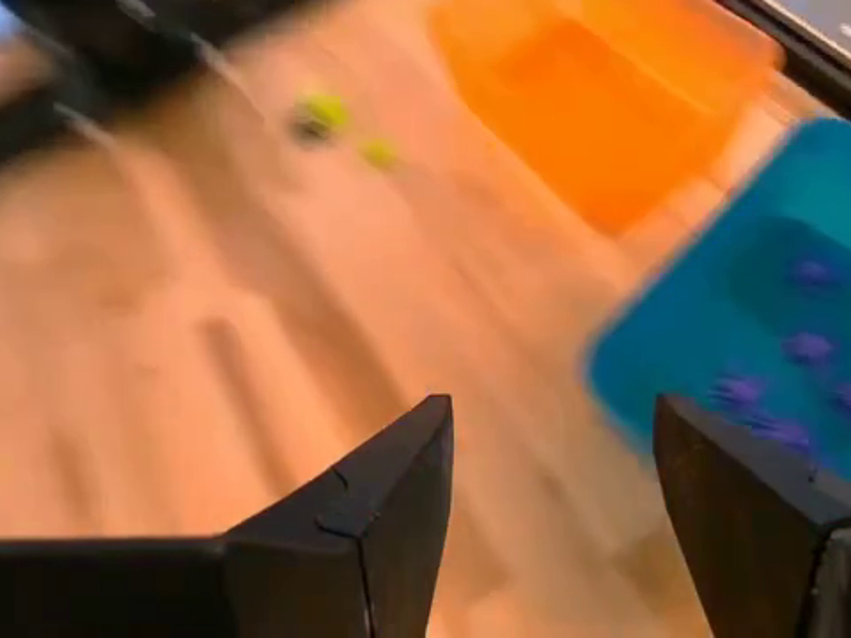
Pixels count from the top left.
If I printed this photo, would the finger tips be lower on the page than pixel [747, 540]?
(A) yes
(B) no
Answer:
(B) no
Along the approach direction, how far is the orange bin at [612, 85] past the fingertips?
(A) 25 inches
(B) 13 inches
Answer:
(B) 13 inches
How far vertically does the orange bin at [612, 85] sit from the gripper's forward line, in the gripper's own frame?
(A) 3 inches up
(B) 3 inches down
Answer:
(A) 3 inches up
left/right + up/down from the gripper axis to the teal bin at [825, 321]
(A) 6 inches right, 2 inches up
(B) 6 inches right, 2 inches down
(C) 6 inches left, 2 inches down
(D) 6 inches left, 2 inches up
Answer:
(B) 6 inches right, 2 inches down
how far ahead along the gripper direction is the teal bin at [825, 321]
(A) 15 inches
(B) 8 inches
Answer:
(B) 8 inches
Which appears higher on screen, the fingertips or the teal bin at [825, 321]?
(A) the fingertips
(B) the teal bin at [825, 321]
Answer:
(B) the teal bin at [825, 321]
